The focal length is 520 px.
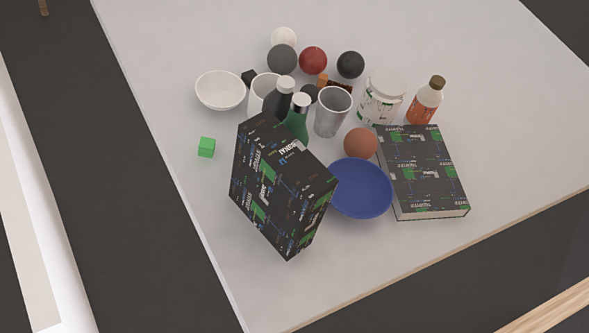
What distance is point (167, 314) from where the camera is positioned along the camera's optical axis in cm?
157.0

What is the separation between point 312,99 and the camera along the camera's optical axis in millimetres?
1086

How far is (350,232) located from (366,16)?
62.6cm

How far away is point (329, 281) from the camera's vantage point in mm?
888

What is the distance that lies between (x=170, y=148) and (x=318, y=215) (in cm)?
33.8

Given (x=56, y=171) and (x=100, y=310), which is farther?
(x=56, y=171)

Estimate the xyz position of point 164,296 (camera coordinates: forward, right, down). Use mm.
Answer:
(1600, -395, 398)

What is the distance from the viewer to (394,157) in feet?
3.373

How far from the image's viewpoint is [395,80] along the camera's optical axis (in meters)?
1.050

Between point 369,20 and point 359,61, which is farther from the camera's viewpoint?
point 369,20

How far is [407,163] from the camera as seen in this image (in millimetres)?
1026

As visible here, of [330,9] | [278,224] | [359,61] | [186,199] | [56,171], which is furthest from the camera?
[56,171]

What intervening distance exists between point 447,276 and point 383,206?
3.178 feet

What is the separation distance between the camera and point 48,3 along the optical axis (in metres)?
2.230

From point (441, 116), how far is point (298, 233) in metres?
0.522

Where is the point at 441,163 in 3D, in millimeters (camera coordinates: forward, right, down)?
(1041, 292, -6)

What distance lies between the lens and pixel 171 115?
1032mm
